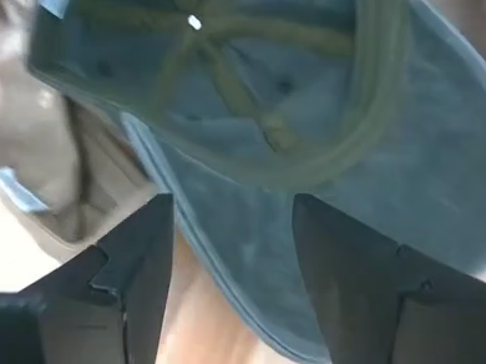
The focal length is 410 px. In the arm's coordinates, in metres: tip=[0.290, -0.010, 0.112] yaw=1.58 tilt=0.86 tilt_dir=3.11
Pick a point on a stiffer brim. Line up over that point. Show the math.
Stiffer brim: pixel (434, 178)
Going straight down, the gripper lands at: (219, 257)
Error right in the picture ~ 0.107 m
Error up in the picture ~ 0.044 m
Picture right, in the arm's axes = (cos(yaw), sin(yaw)) = (cos(1.58), sin(1.58)) = (-0.009, 1.000)
Picture up, in the arm's axes = (-sin(yaw), cos(yaw)) = (-1.000, -0.009)
Move = error right * picture right + error up * picture up = 0.107 * (-0.009, 1.000) + 0.044 * (-1.000, -0.009) = (-0.045, 0.107) m
Goal = tip + move = (0.290, -0.010) + (-0.045, 0.107) = (0.245, 0.097) m
Distance to move = sqrt((-0.045)**2 + 0.107**2) = 0.116 m
Lined up already (within 0.02 m)? 0.116 >= 0.02, so no
